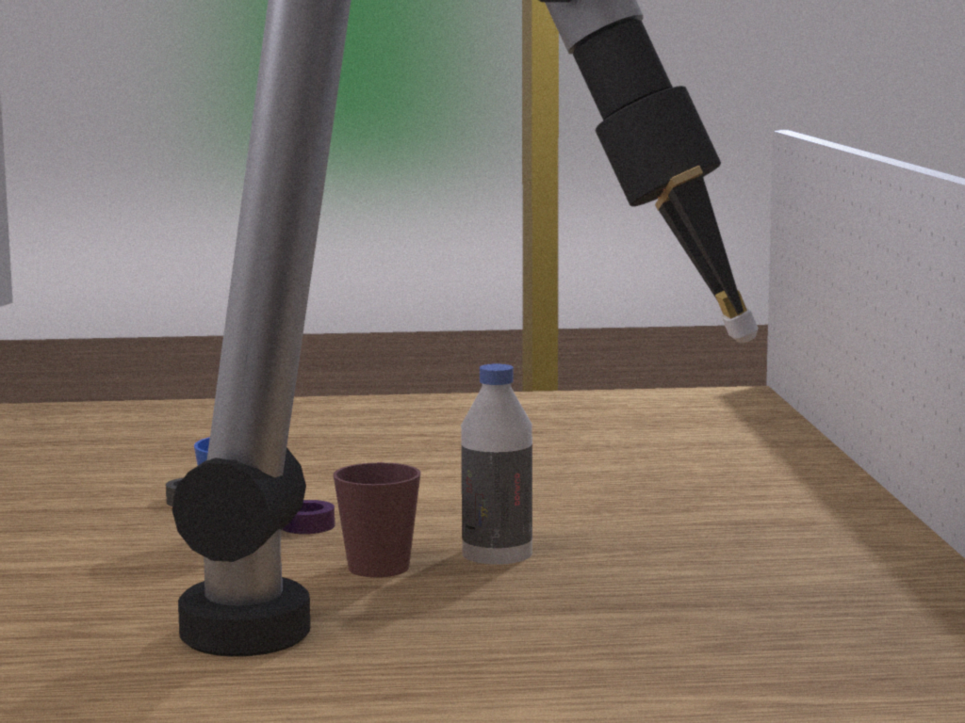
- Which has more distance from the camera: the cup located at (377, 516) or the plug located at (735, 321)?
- Probably the cup.
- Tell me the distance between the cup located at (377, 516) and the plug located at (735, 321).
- Close to 0.42 m.
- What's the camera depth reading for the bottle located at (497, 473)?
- I'd say 1.56 m.
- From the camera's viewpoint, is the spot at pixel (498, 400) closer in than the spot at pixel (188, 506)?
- no
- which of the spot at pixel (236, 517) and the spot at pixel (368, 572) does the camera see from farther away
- That's the spot at pixel (368, 572).
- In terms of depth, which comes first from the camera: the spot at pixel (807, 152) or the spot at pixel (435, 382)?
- That's the spot at pixel (807, 152).
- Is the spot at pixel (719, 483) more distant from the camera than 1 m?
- yes
